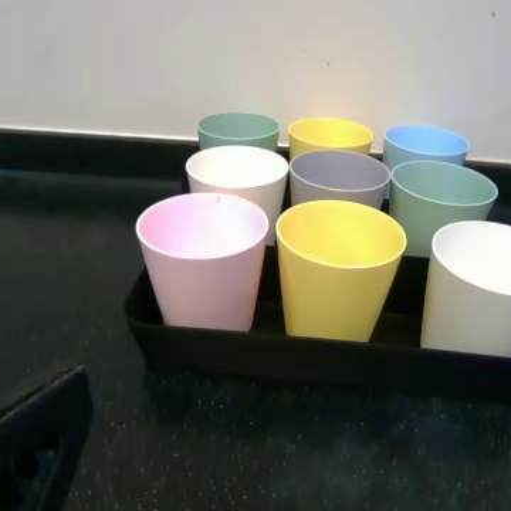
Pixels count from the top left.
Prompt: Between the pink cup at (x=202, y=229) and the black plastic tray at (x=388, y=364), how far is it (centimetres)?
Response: approx 14 cm

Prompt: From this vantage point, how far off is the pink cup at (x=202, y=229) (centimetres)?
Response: Roughly 29 cm from the viewpoint.

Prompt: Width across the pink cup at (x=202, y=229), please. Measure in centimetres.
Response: About 7 cm across.

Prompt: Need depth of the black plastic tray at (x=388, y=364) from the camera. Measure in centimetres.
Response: 27 cm.

